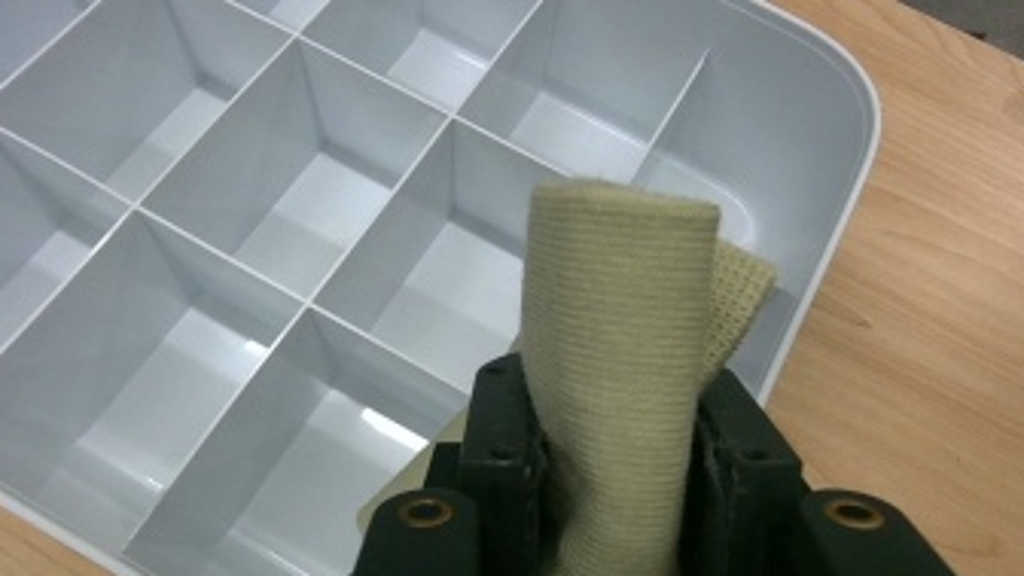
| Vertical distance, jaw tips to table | 0.127 meters |
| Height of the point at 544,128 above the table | 0.000 meters |
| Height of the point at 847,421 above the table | 0.000 meters |
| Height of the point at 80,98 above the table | 0.038 meters |
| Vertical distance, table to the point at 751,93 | 0.049 meters |
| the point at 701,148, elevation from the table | 0.016 meters |
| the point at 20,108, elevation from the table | 0.050 meters |
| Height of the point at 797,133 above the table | 0.046 meters |
